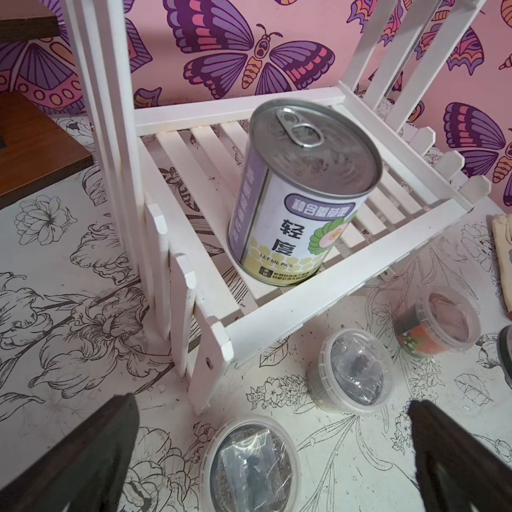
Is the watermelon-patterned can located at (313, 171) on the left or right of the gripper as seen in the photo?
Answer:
right
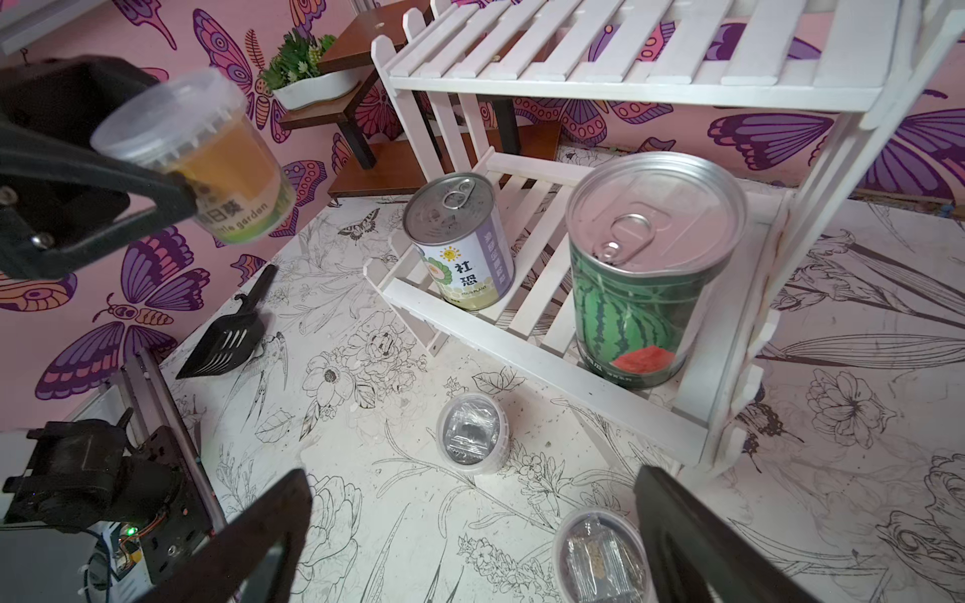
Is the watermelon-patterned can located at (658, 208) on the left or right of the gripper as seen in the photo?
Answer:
right
